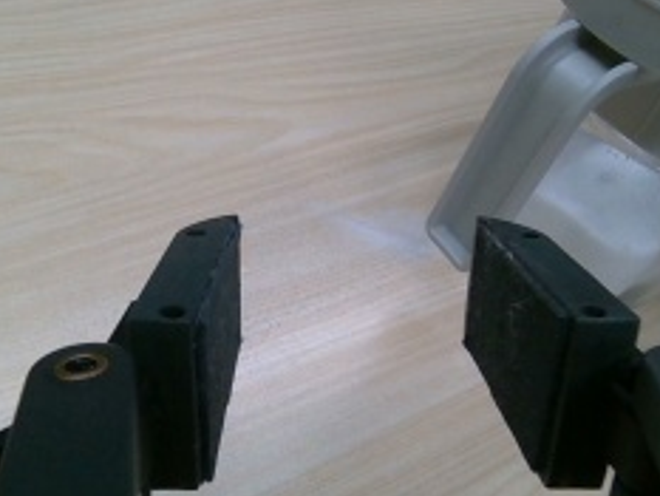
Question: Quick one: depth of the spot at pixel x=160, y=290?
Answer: Its depth is about 0.084 metres.

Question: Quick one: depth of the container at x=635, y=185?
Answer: Its depth is about 0.187 metres.

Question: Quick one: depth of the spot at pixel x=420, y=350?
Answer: Its depth is about 0.195 metres.

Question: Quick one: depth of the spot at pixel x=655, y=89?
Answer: Its depth is about 0.158 metres.

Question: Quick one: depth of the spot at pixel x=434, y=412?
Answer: Its depth is about 0.181 metres.

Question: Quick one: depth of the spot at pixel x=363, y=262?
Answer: Its depth is about 0.215 metres.

